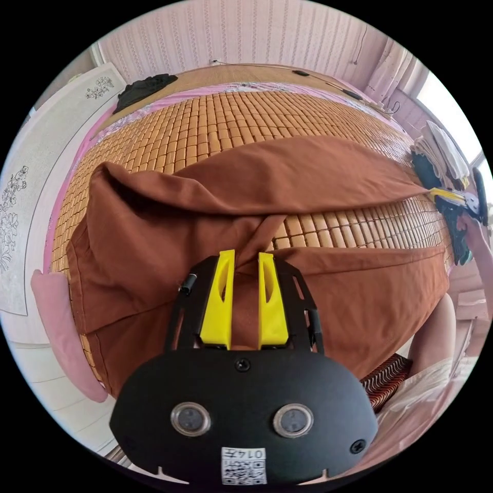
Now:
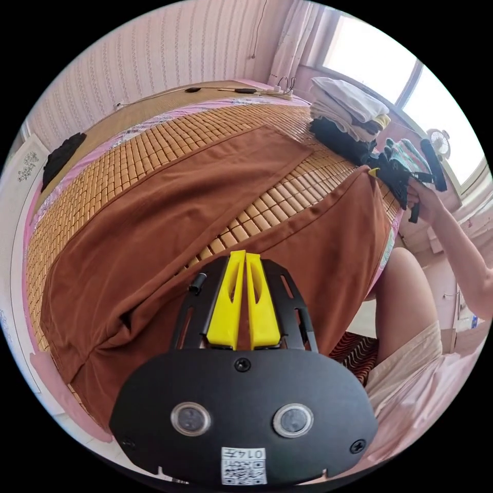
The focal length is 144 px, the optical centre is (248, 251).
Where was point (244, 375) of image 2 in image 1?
on the gripper
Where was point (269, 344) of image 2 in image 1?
on the gripper
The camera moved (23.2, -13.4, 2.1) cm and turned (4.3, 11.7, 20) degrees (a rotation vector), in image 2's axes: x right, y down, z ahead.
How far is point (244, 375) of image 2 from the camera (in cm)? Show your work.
In image 1: it moves with the camera, so can't triangulate
Depth by eye: about 4.2 cm
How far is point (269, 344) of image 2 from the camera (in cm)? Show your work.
In image 1: it moves with the camera, so can't triangulate
Depth by eye: about 6.0 cm
